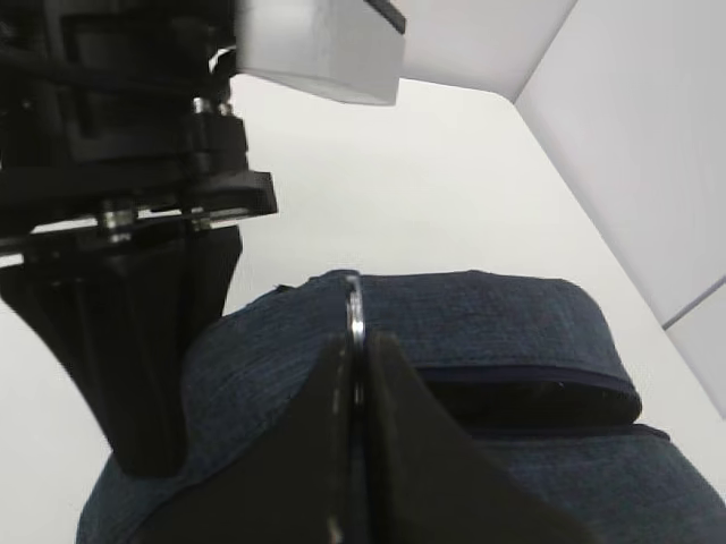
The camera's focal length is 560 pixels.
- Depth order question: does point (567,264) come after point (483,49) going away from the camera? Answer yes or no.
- no
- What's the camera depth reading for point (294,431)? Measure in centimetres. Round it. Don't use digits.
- eight centimetres
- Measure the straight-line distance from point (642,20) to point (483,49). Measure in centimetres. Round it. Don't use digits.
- twenty centimetres
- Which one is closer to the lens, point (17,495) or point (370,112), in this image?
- point (17,495)
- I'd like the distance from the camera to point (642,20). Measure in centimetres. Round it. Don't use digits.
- sixty-two centimetres
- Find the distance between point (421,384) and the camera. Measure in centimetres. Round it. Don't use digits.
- nine centimetres
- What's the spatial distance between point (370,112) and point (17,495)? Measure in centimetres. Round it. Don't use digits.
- fifty-six centimetres
